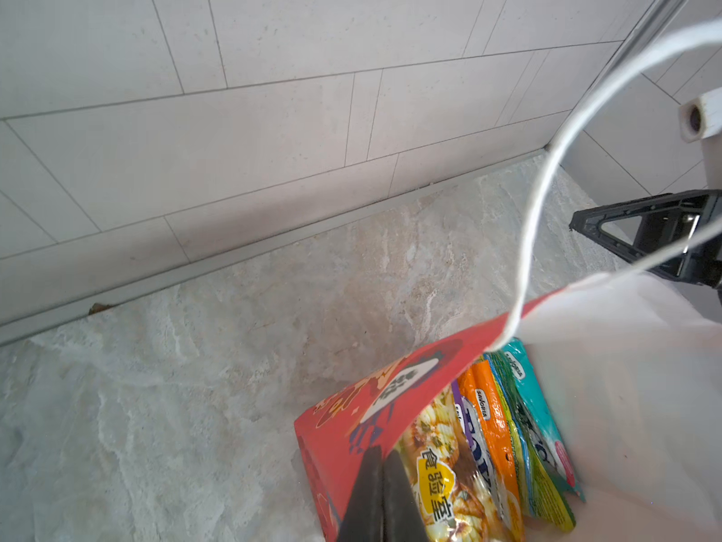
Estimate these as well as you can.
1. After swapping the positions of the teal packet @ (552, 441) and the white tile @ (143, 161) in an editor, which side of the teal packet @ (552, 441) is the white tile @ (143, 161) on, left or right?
right
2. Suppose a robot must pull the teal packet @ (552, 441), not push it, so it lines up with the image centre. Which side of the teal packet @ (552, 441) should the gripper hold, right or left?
left
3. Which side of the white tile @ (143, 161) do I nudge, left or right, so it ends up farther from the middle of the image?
right
